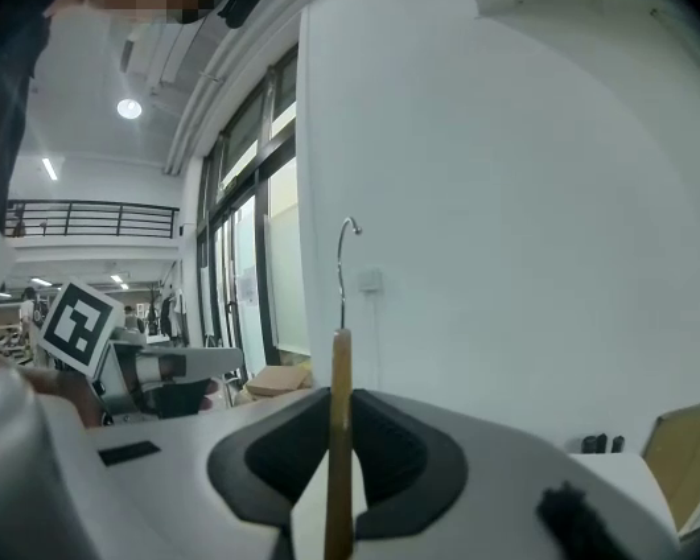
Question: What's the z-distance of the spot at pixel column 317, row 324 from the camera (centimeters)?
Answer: That's 94.1 centimeters.

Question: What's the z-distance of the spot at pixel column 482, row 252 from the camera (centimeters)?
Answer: That's 54.2 centimeters.

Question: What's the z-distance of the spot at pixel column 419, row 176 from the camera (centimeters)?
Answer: That's 66.2 centimeters.

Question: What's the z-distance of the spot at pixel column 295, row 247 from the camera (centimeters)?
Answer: That's 159.4 centimeters.

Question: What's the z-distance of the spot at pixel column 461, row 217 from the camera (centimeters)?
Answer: That's 57.9 centimeters.

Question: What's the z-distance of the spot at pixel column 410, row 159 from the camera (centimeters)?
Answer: That's 67.9 centimeters.

